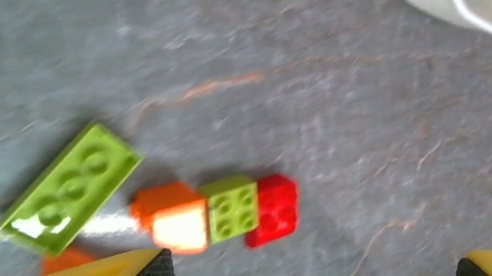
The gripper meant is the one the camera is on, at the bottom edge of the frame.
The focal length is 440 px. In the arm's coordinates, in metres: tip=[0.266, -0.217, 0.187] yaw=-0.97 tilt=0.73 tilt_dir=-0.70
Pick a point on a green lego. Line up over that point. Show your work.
Green lego: at (80, 179)
Spot straight below the gripper: (94, 109)
Gap right in the picture ≈ -0.013 m
Gap up in the picture ≈ -0.032 m
Picture right, in the arm's axes = (cos(yaw), sin(yaw)) = (cos(-0.97), sin(-0.97)) = (0.565, -0.825)
Picture up, in the arm's axes = (-sin(yaw), cos(yaw)) = (0.825, 0.565)
Move = gap right × picture right + gap up × picture up = -0.013 × (0.565, -0.825) + (-0.032) × (0.825, 0.565) = (-0.034, -0.007) m
Goal = tip + move = (0.266, -0.217) + (-0.034, -0.007) = (0.232, -0.224) m
Length of the move = √((-0.034)² + (-0.007)²) = 0.035 m
Lined up already (within 0.02 m)? 0.035 ≥ 0.02, so no
